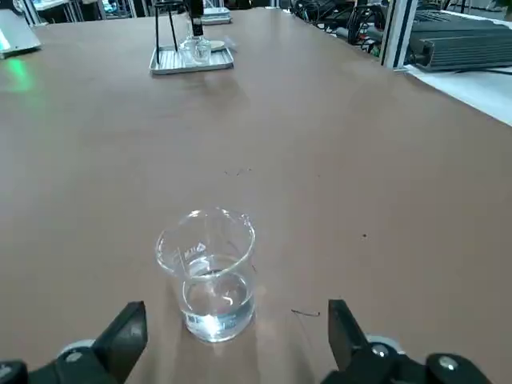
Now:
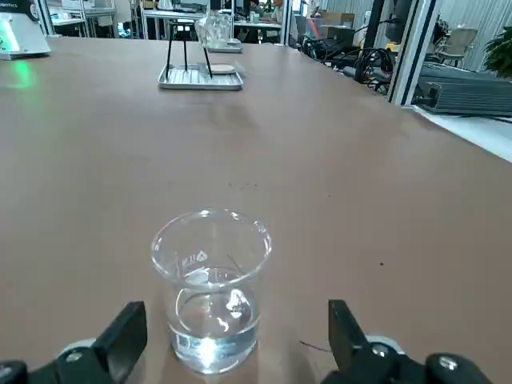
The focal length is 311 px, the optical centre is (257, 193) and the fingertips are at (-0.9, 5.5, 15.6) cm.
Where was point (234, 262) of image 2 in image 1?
[234, 246]
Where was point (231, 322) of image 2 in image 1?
[233, 297]
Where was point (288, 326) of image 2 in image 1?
[283, 297]
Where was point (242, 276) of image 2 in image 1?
[234, 264]
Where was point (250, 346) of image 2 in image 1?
[249, 315]
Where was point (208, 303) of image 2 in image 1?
[210, 286]
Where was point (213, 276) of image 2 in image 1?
[211, 263]
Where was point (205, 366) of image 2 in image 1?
[212, 336]
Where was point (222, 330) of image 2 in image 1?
[227, 304]
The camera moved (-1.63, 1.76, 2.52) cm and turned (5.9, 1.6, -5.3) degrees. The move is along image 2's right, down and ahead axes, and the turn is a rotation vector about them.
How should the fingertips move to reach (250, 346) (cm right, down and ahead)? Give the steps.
In image 1: (249, 315)
Lens distortion: small
With the camera's turn undone = (249, 315) rotated by (-5.9, -1.6, 5.3) degrees = (226, 352)
Shift in x = 226 - 250 = -24 px
Pixels from centre = 226 - 257 = -31 px
Depth = (focal length * move right - pixels from centre * move ahead) / shift = (311 * (-1.63) - (-31) * 2.52) / (-24) = (-506.93 - (-78.12)) / (-24) = -428.81 / (-24) = 17.9 cm
Right of the camera = (x - centre x) * depth / focal length = (250 - 257) * 17.9 / 311 = -0.4 cm
Down from the camera = (y - centre y) * depth / focal length = (346 - 193) * 17.9 / 311 = 8.8 cm
Offset = (right, down, depth) - fingertips = (-0.4, 8.8, 17.9) - (-0.9, 5.5, 15.6) = (0.5, 3.3, 2.3) cm
Is that point where the fingertips would close? no
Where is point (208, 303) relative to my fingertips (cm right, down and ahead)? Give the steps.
In image 1: (210, 286)
Lens distortion: small
With the camera's turn undone = (210, 286) rotated by (-5.9, -1.6, 5.3) degrees = (189, 317)
Shift in x = 189 - 208 = -19 px
Pixels from centre = 189 - 257 = -68 px
Depth = (focal length * move right - pixels from centre * move ahead) / shift = (311 * (-1.63) - (-68) * 2.52) / (-19) = (-506.93 - (-171.36)) / (-19) = -335.57 / (-19) = 17.7 cm
Right of the camera = (x - centre x) * depth / focal length = (208 - 257) * 17.7 / 311 = -2.8 cm
Down from the camera = (y - centre y) * depth / focal length = (303 - 193) * 17.7 / 311 = 6.3 cm
Offset = (right, down, depth) - fingertips = (-2.8, 6.3, 17.7) - (-0.9, 5.5, 15.6) = (-1.9, 0.8, 2.1) cm
Is that point where the fingertips would close? no
